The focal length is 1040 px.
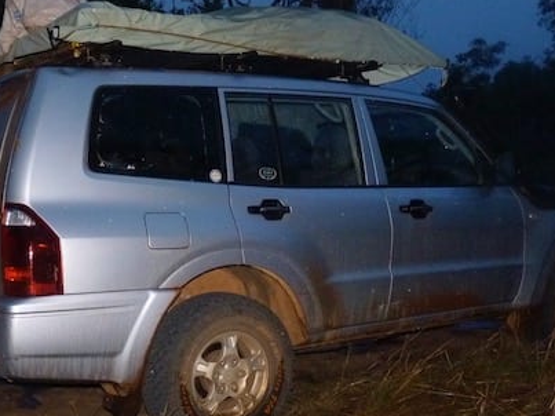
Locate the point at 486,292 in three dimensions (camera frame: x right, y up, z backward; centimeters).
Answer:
(128, -52, -641)

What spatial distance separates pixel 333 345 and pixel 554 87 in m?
24.5

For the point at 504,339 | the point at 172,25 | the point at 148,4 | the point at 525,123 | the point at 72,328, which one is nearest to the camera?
the point at 72,328

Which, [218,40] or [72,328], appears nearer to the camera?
[72,328]

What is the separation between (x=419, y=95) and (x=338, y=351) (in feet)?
6.95

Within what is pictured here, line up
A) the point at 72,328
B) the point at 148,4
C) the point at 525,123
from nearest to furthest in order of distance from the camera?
the point at 72,328 → the point at 148,4 → the point at 525,123

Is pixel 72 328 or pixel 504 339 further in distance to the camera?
pixel 504 339

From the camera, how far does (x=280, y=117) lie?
5.49 m

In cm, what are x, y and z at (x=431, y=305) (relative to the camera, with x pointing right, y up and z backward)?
(90, -57, -608)

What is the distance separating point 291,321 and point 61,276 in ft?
4.76

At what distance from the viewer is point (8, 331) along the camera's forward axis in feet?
14.4

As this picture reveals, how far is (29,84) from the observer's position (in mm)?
4714

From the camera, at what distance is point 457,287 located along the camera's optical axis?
20.3ft

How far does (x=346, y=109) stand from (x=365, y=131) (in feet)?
0.55

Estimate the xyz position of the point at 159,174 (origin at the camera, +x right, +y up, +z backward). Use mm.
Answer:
(-555, 158, -4850)

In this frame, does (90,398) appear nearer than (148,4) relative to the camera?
Yes

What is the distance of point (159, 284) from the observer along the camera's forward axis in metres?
4.72

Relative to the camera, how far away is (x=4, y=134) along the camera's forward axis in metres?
4.72

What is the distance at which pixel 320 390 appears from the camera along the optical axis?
6005mm

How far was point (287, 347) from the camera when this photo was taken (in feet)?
17.0

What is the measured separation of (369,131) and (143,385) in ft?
6.54

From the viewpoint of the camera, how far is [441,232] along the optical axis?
6.03 m

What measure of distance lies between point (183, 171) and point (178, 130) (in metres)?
0.21
